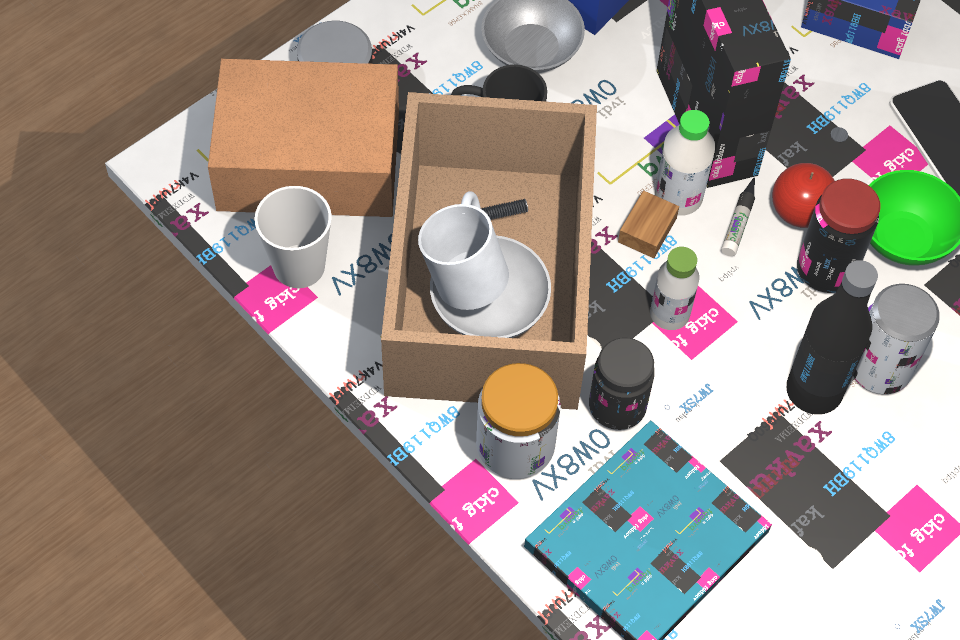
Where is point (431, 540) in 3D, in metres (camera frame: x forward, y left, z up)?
(2.641, 0.073, -0.330)

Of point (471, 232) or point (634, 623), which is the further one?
point (471, 232)

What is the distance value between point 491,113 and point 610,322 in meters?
0.255

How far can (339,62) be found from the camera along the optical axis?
198.9 centimetres

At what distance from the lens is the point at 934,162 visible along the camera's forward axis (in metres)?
1.972

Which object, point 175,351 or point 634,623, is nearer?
point 634,623

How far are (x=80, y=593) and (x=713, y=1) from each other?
4.407ft

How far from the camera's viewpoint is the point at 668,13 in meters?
1.940

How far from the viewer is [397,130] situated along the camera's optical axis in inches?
77.87

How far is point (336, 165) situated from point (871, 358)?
587 millimetres

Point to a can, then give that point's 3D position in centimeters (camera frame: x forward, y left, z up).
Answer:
[897,338], at (173.2, -41.0, -1.8)

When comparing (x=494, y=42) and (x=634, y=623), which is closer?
(x=634, y=623)

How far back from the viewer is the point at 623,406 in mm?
1756

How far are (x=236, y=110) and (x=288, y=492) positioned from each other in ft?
3.029

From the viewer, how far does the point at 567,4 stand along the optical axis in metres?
2.041

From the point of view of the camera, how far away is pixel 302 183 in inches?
73.86

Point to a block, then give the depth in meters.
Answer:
(648, 224), 1.902 meters

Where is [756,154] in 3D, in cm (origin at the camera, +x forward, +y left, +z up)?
(192.6, -30.2, 18.1)

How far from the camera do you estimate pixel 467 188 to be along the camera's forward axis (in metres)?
1.947
